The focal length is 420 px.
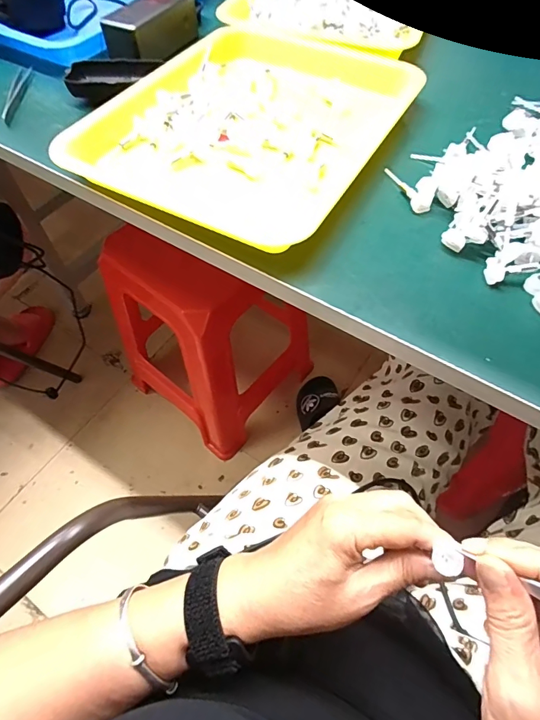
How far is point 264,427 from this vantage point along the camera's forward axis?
1.05 metres

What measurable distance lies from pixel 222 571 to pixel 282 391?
2.595 feet

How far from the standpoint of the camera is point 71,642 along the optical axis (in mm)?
254

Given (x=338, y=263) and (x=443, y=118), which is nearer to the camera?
(x=338, y=263)

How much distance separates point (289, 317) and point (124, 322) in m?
0.34

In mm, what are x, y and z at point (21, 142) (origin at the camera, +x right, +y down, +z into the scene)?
(-268, -234, 449)

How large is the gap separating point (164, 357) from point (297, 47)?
0.84m

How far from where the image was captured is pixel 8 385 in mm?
1147

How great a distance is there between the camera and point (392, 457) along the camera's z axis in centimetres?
46.1

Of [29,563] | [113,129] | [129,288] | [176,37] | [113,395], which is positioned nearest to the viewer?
[29,563]

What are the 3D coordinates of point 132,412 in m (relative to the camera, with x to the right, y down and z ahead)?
(-0.353, 0.135, 1.072)

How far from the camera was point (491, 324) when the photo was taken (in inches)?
12.10

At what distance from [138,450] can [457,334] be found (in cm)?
88.7

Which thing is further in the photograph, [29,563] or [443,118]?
[443,118]

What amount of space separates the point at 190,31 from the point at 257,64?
0.13 meters

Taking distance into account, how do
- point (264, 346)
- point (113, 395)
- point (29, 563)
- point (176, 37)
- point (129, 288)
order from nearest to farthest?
point (29, 563) → point (176, 37) → point (129, 288) → point (264, 346) → point (113, 395)

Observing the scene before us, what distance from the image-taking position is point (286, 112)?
440 millimetres

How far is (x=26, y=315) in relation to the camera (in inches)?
46.89

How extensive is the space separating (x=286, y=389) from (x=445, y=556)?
81.6cm

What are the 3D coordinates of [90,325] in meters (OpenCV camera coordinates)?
(-0.552, -0.105, 1.278)

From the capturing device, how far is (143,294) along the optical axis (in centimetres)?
72.4

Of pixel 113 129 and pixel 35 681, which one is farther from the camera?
pixel 113 129

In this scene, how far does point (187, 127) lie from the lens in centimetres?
42.2
